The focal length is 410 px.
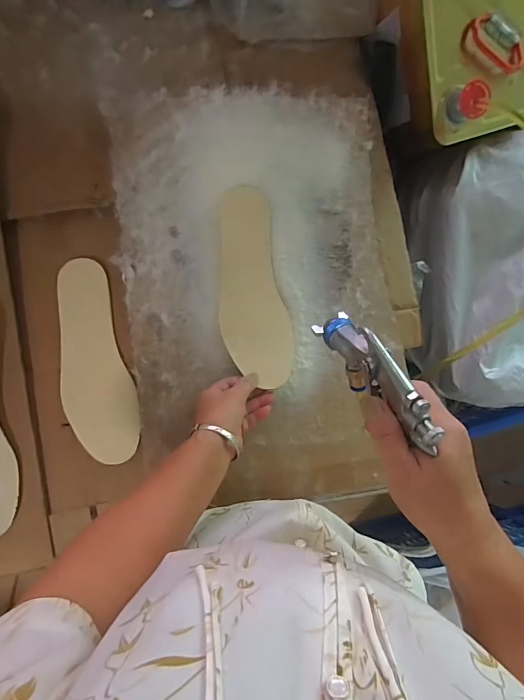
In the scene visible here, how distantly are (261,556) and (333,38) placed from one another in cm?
72.8

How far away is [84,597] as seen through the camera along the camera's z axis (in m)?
0.30

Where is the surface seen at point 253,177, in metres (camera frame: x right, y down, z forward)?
(-0.011, -0.228, 0.573)

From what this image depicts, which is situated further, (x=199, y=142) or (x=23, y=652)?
(x=199, y=142)

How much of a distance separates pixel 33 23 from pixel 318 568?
30.27 inches

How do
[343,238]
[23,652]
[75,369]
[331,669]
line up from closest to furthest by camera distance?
[331,669] → [23,652] → [75,369] → [343,238]

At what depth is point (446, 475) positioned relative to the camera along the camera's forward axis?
10.55 inches

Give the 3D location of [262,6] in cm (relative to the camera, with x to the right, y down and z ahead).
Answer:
(0.1, -48.5, 63.1)

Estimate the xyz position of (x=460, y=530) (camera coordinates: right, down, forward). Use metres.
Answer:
(0.138, 0.127, 0.271)

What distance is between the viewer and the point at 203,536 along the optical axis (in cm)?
42.3

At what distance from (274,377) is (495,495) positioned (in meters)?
1.30

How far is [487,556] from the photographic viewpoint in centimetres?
27.5

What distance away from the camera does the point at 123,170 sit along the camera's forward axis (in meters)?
0.56

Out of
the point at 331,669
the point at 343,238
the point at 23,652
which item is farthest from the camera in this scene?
the point at 343,238

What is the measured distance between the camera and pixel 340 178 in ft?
1.96

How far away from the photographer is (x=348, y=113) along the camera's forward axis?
605mm

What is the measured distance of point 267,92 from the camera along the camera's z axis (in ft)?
1.93

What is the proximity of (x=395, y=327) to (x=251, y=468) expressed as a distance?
0.932ft

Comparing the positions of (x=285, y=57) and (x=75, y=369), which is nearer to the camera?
(x=75, y=369)

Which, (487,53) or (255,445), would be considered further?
(487,53)

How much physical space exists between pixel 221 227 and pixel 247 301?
0.10 m

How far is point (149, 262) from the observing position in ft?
1.81

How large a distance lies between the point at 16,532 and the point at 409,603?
486 mm
